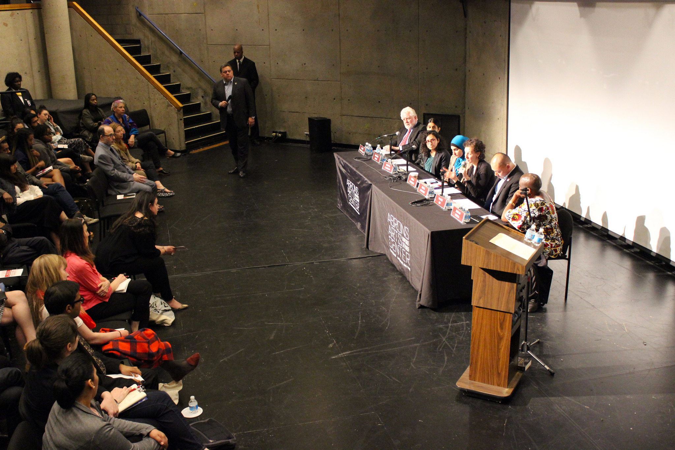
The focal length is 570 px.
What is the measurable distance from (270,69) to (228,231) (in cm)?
521

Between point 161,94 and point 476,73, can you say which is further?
point 161,94

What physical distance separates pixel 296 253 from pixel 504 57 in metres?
4.24

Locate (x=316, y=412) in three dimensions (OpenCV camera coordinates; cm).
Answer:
(-13, 113, 343)

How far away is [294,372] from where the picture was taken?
3.82 m

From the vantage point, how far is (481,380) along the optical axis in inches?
139

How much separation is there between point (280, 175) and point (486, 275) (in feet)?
19.0

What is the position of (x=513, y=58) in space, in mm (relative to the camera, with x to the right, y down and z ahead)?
(2352, -2222, 7586)

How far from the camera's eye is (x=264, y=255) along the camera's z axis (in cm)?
573

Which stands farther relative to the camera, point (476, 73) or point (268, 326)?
point (476, 73)

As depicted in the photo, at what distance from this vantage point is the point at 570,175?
21.3 ft

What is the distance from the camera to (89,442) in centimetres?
238

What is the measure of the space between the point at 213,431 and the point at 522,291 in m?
2.08

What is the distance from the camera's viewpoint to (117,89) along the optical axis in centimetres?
1034

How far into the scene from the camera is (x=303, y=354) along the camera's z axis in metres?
4.03

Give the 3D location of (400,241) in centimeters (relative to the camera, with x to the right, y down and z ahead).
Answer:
(57, 15, 513)

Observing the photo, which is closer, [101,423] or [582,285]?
[101,423]

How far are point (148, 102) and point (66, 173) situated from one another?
3858 millimetres

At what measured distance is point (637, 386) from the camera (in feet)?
11.6

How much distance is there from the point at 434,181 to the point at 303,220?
1.78 metres

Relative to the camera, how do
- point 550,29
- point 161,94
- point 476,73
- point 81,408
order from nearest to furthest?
1. point 81,408
2. point 550,29
3. point 476,73
4. point 161,94

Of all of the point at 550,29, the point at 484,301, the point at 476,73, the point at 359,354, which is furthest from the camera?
the point at 476,73

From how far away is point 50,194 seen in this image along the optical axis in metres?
5.87
